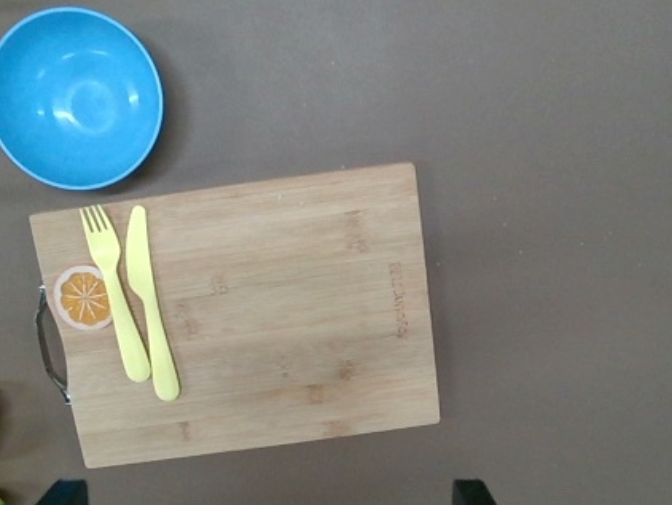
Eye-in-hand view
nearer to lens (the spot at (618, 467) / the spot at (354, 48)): The spot at (354, 48).
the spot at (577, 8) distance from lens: 522 millimeters.
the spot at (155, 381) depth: 536 millimeters.
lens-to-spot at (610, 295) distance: 565 millimeters.
